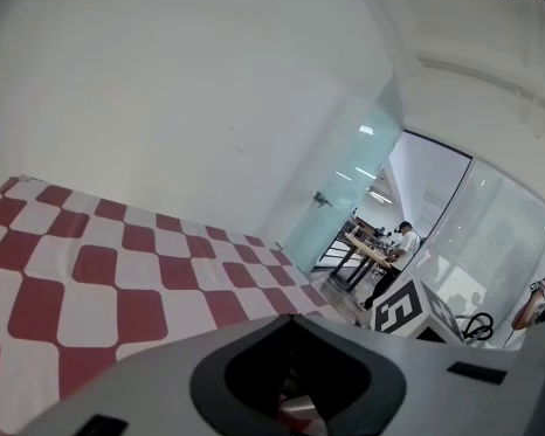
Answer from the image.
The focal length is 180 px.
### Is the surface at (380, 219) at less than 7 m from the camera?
yes

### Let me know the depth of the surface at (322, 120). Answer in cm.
Around 118.5 cm.

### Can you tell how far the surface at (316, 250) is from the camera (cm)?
I'd say 202.3 cm.

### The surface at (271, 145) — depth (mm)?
Its depth is about 1105 mm.

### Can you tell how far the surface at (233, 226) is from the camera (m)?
1.277 m from the camera.

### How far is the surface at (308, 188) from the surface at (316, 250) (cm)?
I'd say 86.9 cm.

